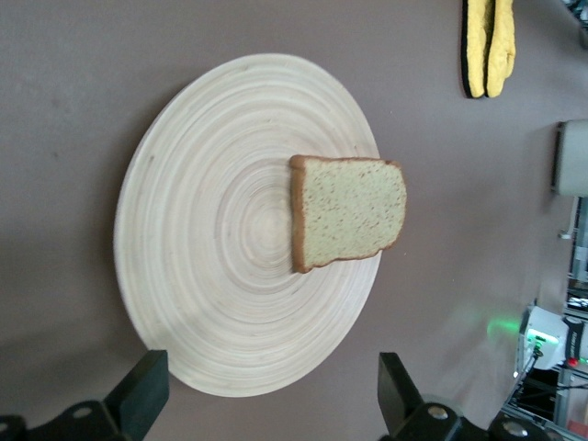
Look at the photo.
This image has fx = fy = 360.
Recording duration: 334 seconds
Question: pixel (101,111) vs pixel (279,65), which is further away
Answer: pixel (279,65)

Question: Do you think the yellow oven mitt at (485,43) or the round wooden plate at (211,240) is closer to the camera?
Answer: round wooden plate

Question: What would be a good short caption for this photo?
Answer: Bread slice on a round plate

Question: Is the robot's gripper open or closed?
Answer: The gripper is open, with its two black fingers spread apart.

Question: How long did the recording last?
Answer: 334 seconds

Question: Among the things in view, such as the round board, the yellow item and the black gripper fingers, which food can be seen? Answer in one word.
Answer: Bread

